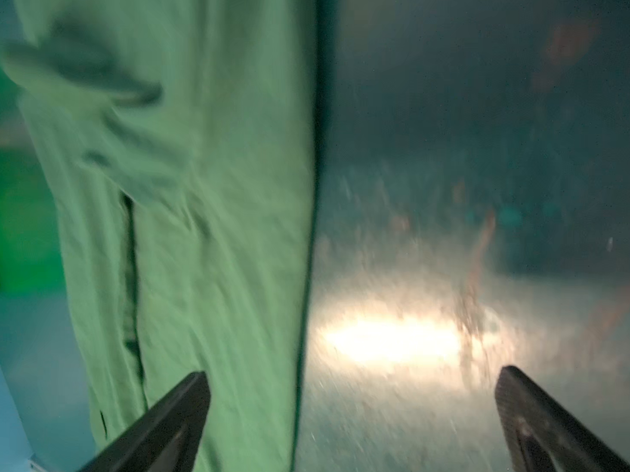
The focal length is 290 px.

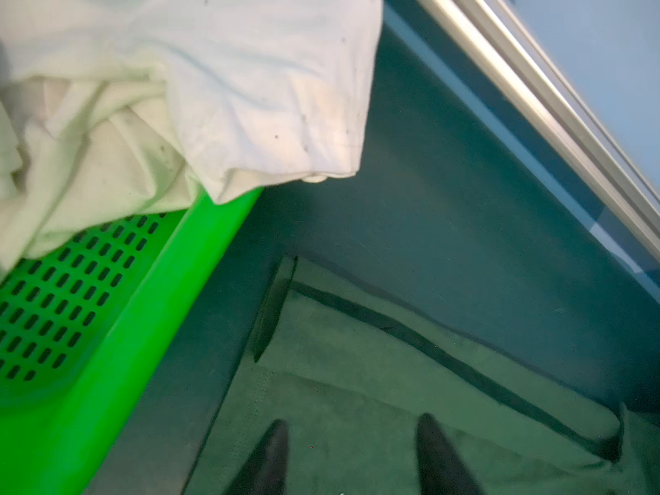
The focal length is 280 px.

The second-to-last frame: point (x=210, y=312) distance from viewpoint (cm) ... 21.7
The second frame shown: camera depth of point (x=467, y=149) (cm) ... 30.2
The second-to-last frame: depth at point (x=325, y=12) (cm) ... 12.5
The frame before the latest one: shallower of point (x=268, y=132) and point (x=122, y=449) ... point (x=122, y=449)
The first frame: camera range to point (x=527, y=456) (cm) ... 7.7
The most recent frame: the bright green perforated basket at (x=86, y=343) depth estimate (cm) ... 15.6
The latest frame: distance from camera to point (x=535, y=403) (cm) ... 27.3
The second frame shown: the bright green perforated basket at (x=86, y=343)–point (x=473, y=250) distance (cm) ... 31.1
